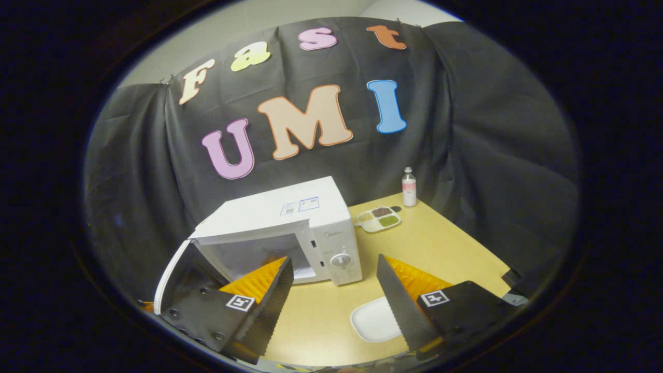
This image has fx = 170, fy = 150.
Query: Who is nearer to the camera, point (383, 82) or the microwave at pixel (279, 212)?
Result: the microwave at pixel (279, 212)
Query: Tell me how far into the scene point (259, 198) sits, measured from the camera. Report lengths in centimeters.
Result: 50.0 cm
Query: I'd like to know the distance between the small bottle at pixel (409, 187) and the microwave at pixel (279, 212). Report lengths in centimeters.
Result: 53.0 cm
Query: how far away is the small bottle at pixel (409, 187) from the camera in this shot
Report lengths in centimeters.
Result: 64.7 cm
